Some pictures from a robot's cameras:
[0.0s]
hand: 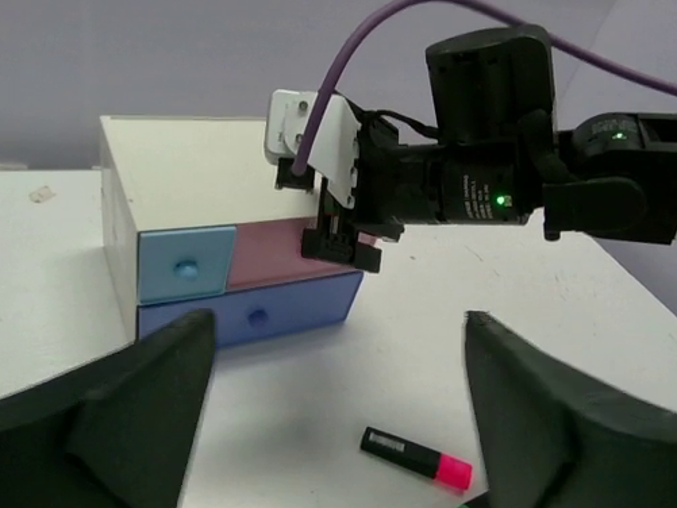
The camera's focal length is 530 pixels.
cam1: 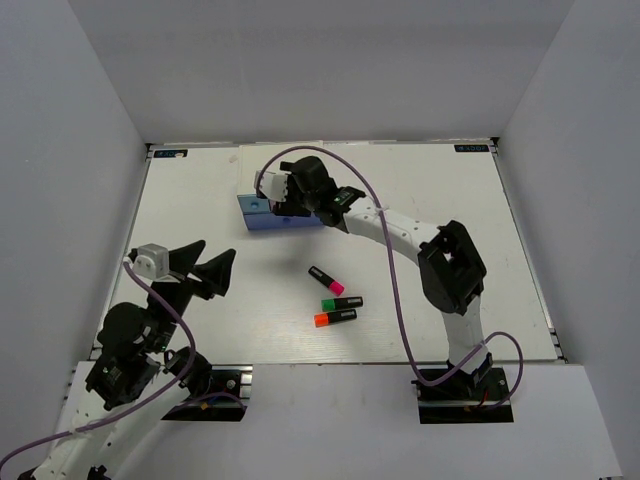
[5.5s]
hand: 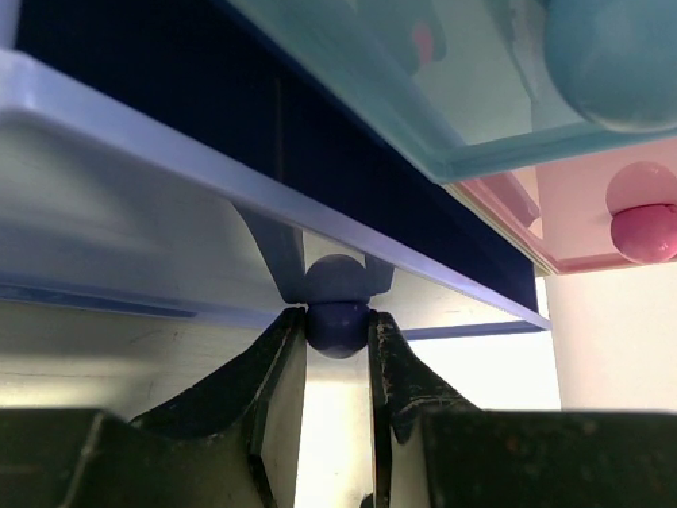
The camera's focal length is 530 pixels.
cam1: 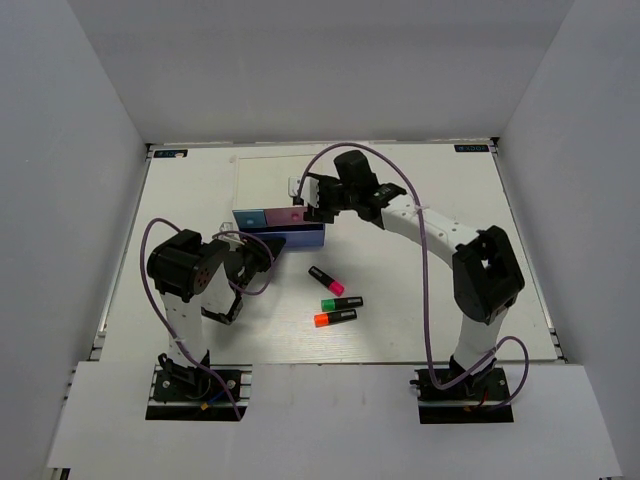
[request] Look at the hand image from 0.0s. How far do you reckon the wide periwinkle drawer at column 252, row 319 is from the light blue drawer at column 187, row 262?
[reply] About 4.5 in
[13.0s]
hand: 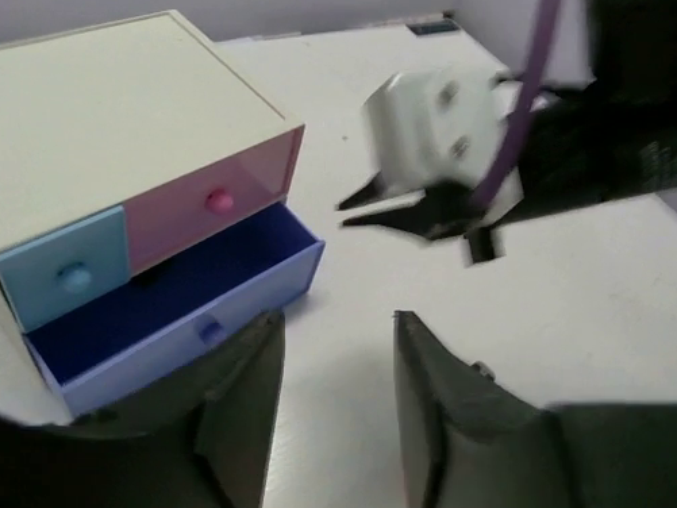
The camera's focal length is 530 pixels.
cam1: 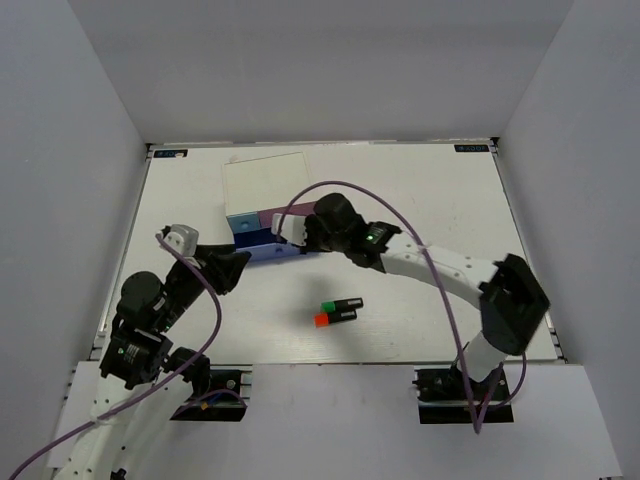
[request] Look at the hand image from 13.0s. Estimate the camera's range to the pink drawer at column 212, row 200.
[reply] About 15.3 in
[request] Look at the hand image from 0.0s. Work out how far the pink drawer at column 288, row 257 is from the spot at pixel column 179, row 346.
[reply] About 14.6 in
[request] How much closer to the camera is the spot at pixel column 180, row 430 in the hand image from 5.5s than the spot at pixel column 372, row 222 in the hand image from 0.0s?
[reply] 12.5 in
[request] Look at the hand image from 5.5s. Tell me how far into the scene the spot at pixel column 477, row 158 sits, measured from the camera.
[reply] About 4.3 in
